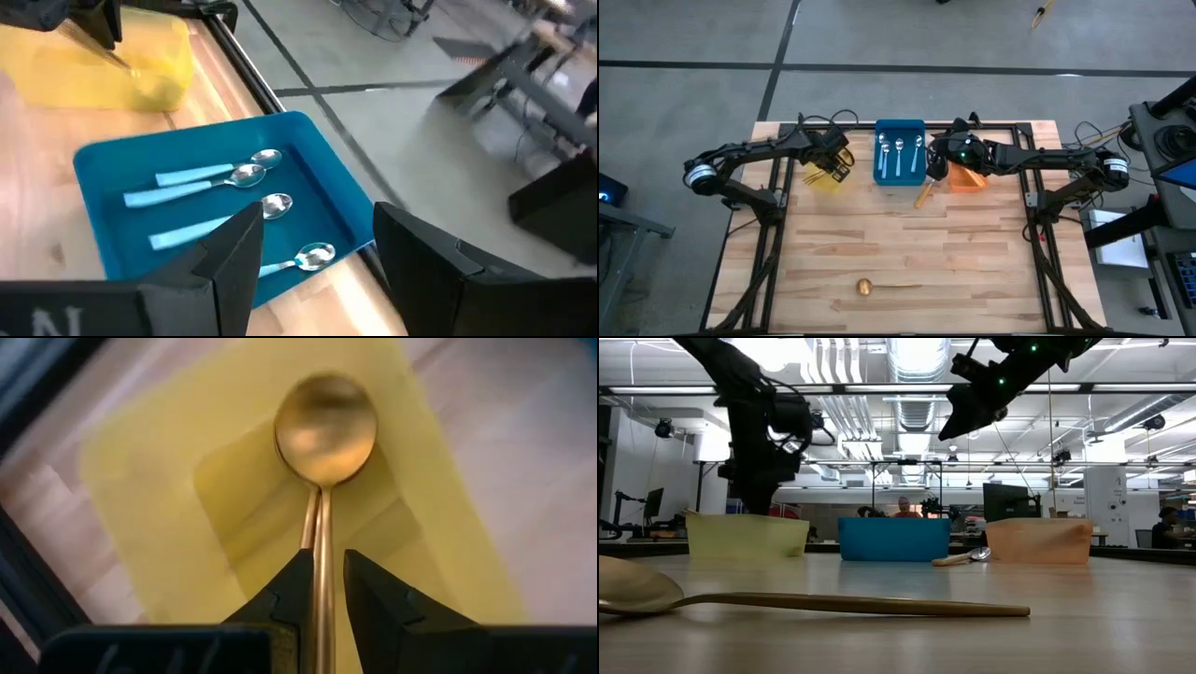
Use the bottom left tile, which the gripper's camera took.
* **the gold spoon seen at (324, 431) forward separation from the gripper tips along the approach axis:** 4.6 centimeters
